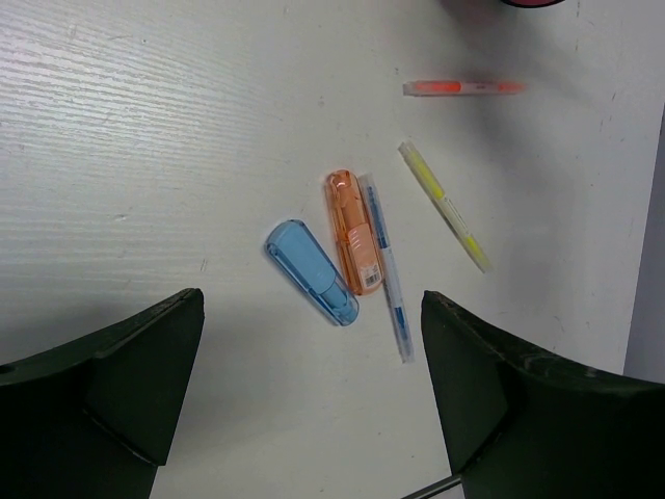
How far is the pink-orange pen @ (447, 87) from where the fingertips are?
around 9.3 in
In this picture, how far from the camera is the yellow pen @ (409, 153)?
around 11.8 in
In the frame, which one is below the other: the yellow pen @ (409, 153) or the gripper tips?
the gripper tips
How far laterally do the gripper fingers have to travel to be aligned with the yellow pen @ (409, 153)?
right by 2.6 in
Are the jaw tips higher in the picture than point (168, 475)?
yes
